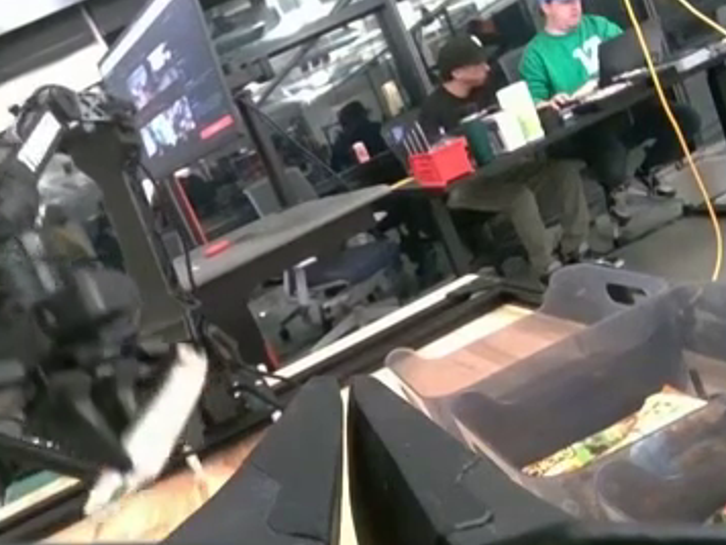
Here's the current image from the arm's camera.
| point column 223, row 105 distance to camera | 4 ft. |
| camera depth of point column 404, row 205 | 11 ft. |
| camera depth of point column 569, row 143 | 11 ft. |
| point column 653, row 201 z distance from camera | 12 ft. |
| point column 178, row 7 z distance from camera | 4 ft. |
